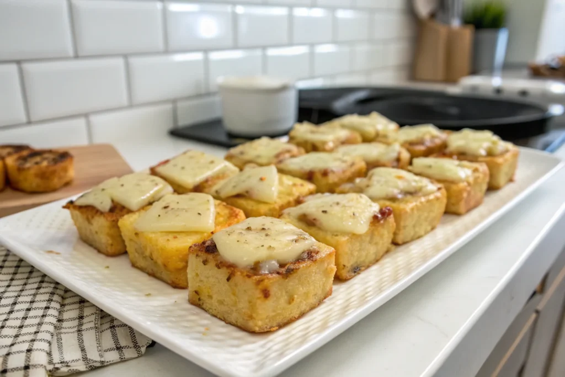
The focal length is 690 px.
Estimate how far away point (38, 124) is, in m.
0.791
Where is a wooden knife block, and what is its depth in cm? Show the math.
Pixel: (443, 52)
Opposite edges: (422, 79), (464, 25)
Span in the image = √((464 - 422)² + (79 - 25)²) = 68 px
Physical span ≈ 15.1 cm
Depth = focal length · physical span / span in the image = 690 · 15.1 / 68 = 153.2 cm
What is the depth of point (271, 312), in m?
0.505
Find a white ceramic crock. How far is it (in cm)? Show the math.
Pixel: (257, 105)
Opposite edges: (221, 101), (298, 110)
Span in the image = √((298 - 221)² + (110 - 101)²) = 78 px
Physical span ≈ 9.8 cm
Depth = focal length · physical span / span in the image = 690 · 9.8 / 78 = 86.7 cm
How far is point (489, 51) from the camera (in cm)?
156.6
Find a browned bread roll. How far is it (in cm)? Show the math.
Pixel: (40, 170)
Opposite edges: (6, 171), (73, 168)
Span in the image = √((73 - 6)² + (171 - 168)²) = 67 px
Physical span ≈ 6.6 cm
Depth = focal length · physical span / span in the image = 690 · 6.6 / 67 = 68.0 cm
